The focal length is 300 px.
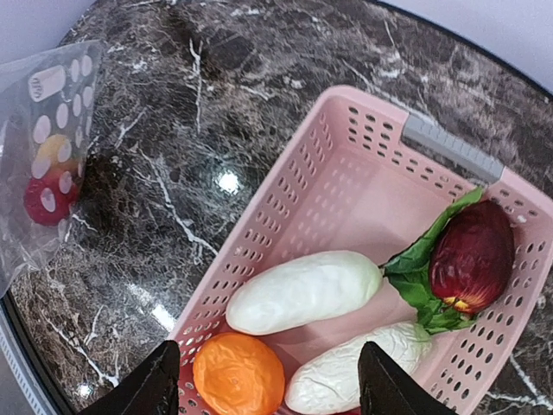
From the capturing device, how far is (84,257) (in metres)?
0.342

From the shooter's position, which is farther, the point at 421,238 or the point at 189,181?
the point at 189,181

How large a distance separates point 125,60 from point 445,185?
0.488 m

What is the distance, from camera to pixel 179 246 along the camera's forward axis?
12.04 inches

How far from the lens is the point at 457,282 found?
0.172m

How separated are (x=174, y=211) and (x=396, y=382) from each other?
0.952 feet

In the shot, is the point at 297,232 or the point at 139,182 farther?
the point at 139,182

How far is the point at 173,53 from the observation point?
38.1 cm

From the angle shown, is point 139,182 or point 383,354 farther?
point 139,182

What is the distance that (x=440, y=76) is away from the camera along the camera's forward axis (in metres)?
0.270

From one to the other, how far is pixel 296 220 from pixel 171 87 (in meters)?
0.250

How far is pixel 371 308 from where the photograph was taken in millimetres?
240

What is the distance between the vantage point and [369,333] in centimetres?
20.6

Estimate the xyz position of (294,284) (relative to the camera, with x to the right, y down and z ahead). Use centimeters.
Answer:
(1.9, 5.5, 20.9)

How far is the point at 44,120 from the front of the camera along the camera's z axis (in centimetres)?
22.3

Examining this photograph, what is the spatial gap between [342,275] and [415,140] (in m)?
0.114

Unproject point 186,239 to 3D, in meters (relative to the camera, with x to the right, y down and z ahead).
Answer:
(-0.088, 0.034, 0.306)

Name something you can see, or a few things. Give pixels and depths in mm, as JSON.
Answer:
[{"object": "dark maroon vegetable", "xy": [470, 254], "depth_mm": 167}, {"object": "orange fruit", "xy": [239, 375], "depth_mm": 202}]
